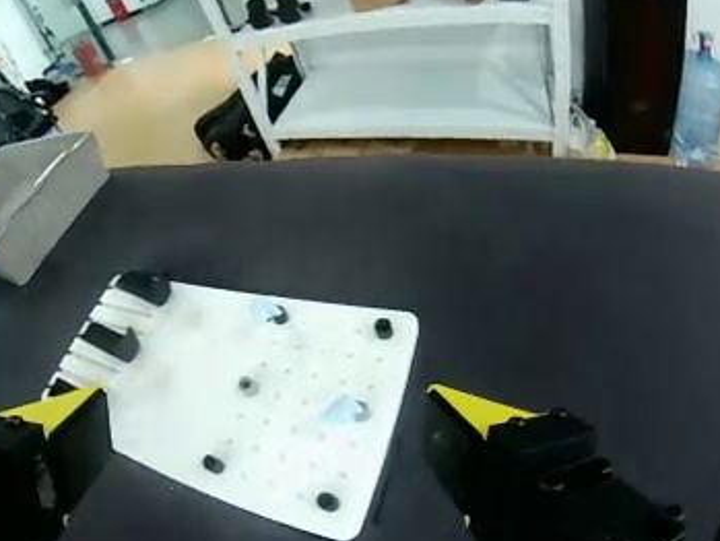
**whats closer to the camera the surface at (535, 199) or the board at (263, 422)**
Closer: the board at (263, 422)

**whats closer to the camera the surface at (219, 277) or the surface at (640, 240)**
Closer: the surface at (640, 240)

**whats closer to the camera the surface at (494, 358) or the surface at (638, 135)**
Closer: the surface at (494, 358)

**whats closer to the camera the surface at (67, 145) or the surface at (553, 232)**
Closer: the surface at (553, 232)

